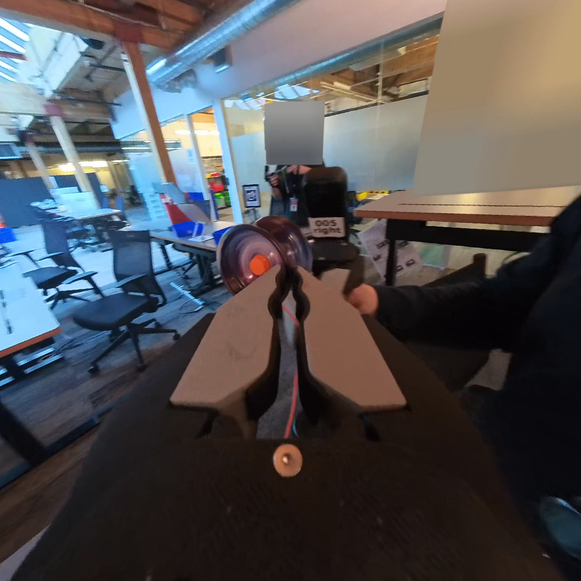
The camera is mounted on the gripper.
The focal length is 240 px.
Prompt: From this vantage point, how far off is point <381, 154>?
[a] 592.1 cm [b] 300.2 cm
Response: [b] 300.2 cm

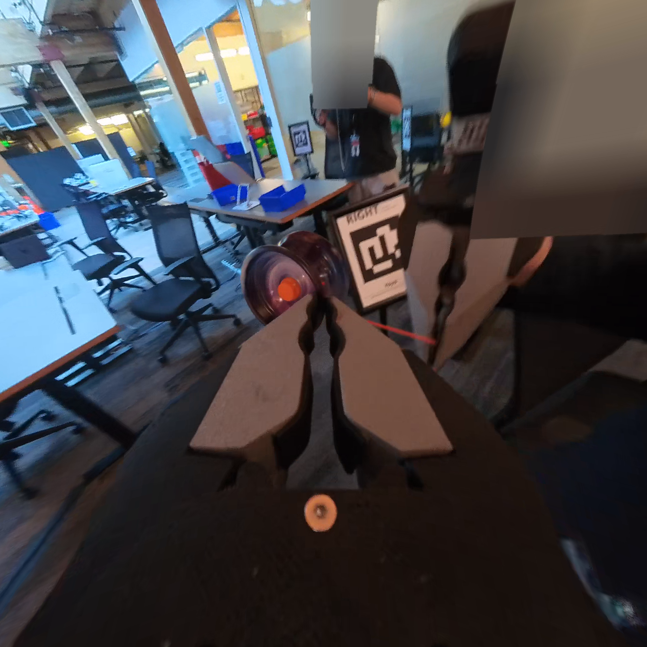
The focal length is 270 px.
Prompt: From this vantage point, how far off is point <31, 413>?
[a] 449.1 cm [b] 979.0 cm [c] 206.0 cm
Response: [c] 206.0 cm

